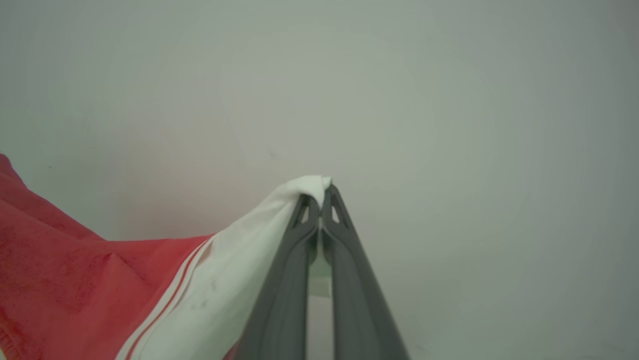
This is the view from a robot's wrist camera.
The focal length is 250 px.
What distance separates the spot at 452,344 from the camera? 308mm
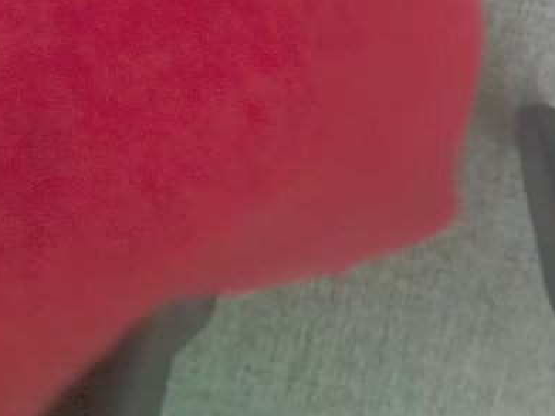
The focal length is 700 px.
What distance separates the spot at 399,303 from the camera? 106mm
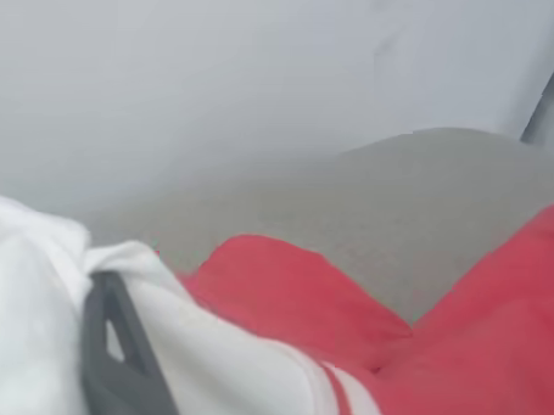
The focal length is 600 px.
What distance separates the spot at 31,169 from the camera? 625mm
